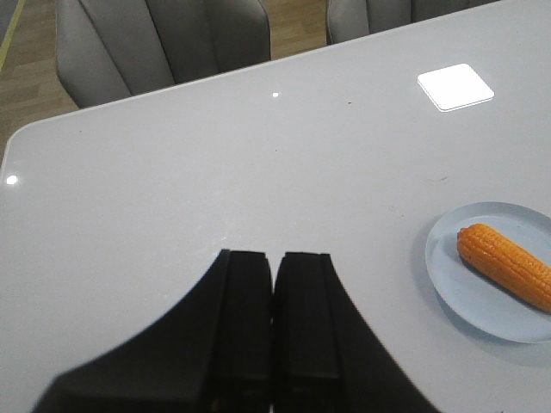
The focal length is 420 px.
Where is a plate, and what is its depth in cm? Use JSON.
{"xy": [479, 301], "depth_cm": 49.4}
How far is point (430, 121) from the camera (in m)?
0.695
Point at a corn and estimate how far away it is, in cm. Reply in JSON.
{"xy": [504, 261], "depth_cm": 48.6}
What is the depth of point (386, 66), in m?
0.806
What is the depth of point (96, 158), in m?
0.744
